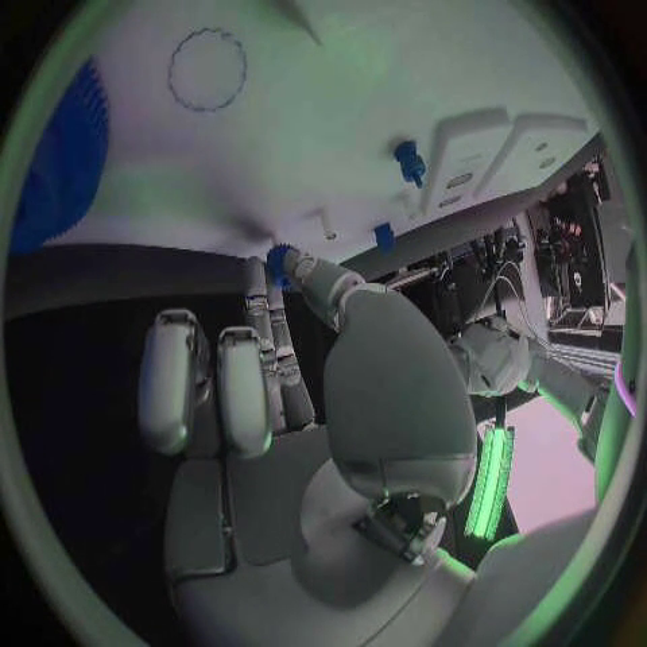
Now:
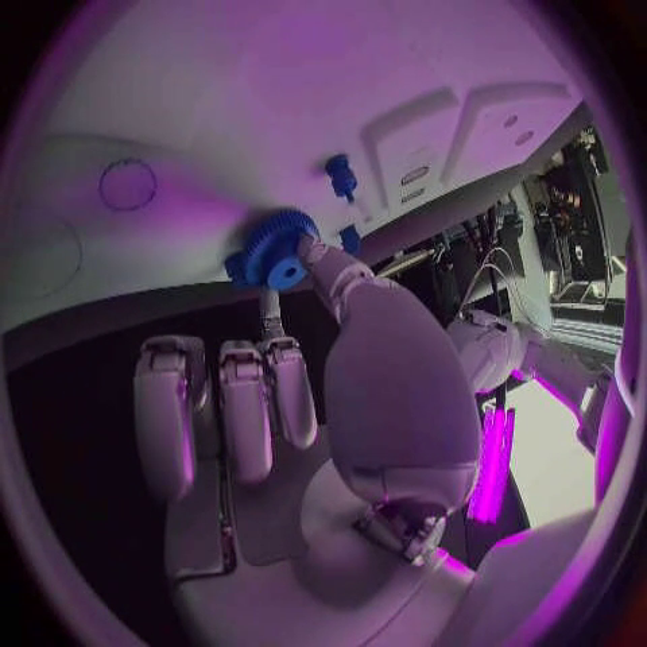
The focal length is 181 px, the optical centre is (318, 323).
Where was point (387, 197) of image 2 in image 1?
[430, 198]
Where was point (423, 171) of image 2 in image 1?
[467, 178]
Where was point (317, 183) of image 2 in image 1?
[381, 166]
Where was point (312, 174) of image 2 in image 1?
[380, 157]
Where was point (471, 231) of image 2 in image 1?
[478, 250]
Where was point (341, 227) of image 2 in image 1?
[375, 224]
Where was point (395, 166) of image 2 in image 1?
[448, 168]
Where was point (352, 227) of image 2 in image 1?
[387, 225]
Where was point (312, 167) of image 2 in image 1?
[383, 149]
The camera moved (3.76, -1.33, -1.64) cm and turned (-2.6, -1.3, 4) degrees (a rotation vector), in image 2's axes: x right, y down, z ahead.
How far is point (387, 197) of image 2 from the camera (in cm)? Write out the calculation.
Same point in image 1: (430, 198)
Lens distortion: too large to triangulate
Depth: about 15.6 cm
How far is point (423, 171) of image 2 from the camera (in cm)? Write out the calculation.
Same point in image 1: (467, 178)
Lens distortion: too large to triangulate
Depth: about 12.2 cm
